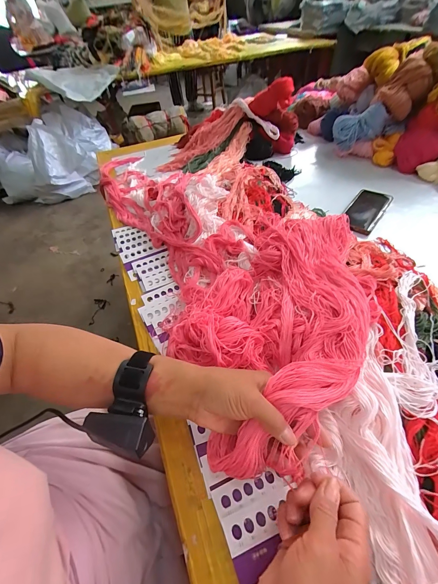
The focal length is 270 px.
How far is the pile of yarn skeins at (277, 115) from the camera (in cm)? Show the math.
Opposite edges: (277, 78), (286, 154)
True size across the view ≈ 23.9 cm
Apparent size = sqrt((286 - 277)^2 + (154 - 78)^2) = 77 px
Depth = focal length * true size / apparent size = 270 * 23.9 / 77 = 83.8 cm
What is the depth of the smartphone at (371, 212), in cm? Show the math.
Opposite edges: (379, 192), (352, 230)
True size across the view ≈ 10.8 cm
Apparent size = sqrt((379 - 352)^2 + (230 - 192)^2) = 47 px
Depth = focal length * true size / apparent size = 270 * 10.8 / 47 = 62.0 cm
